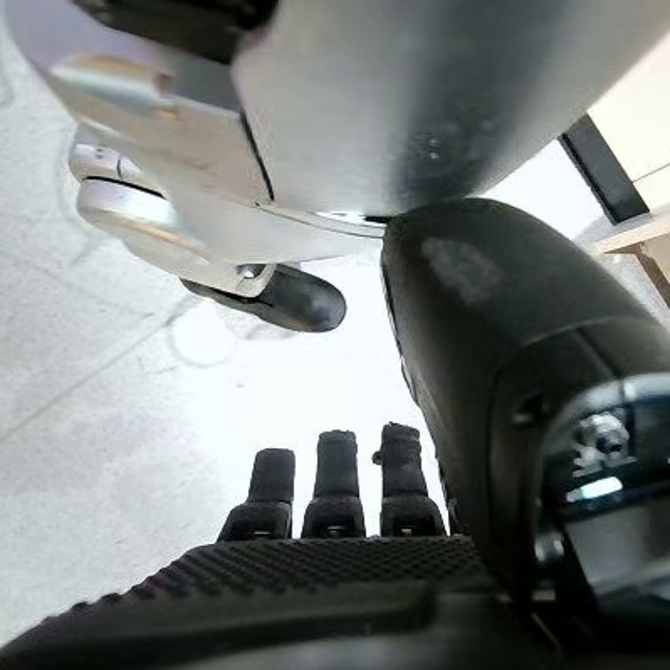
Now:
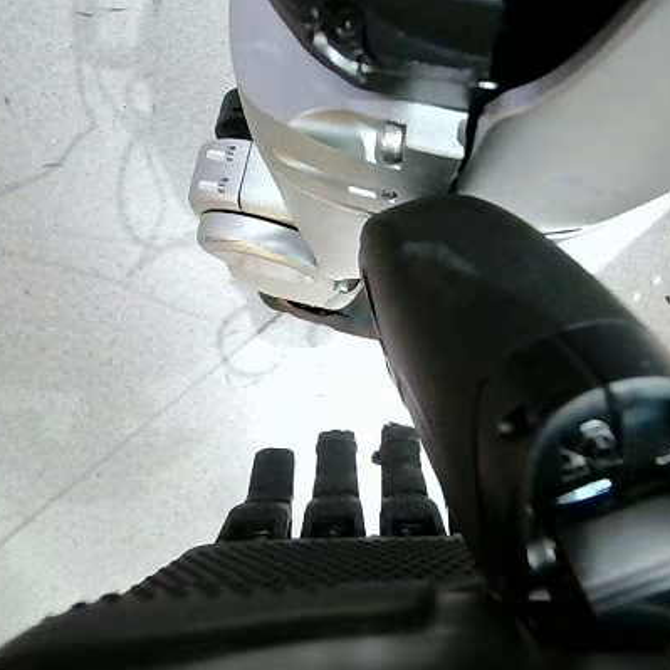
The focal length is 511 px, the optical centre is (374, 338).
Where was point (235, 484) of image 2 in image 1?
[143, 474]
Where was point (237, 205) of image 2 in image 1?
[117, 174]
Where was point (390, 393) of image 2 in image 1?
[314, 386]
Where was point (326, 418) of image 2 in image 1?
[245, 409]
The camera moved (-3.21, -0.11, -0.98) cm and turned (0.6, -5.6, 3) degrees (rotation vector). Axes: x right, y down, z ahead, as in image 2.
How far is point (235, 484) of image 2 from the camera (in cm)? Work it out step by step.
In image 1: (143, 474)
Lens distortion: small
Without the rotation = (143, 474) rotated by (-0.6, 5.6, -3) degrees = (207, 485)
Parallax in x = 207 - 235 = -28 px
Pixels from centre = 207 - 374 = -167 px
Depth = (focal length * move right - pixels from centre * move ahead) / parallax = (511 * (-3.21) - (-167) * (-0.98)) / (-28) = (-1640.31 - 163.66) / (-28) = -1803.97 / (-28) = 64.4 cm
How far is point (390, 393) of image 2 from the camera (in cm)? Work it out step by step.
In image 1: (314, 386)
Lens distortion: small
Without the rotation = (314, 386) rotated by (-0.6, 5.6, -3) degrees = (367, 393)
Parallax in x = 367 - 390 = -23 px
Pixels from centre = 367 - 374 = -7 px
Depth = (focal length * move right - pixels from centre * move ahead) / parallax = (511 * (-3.21) - (-7) * (-0.98)) / (-23) = (-1640.31 - 6.86) / (-23) = -1647.17 / (-23) = 71.6 cm
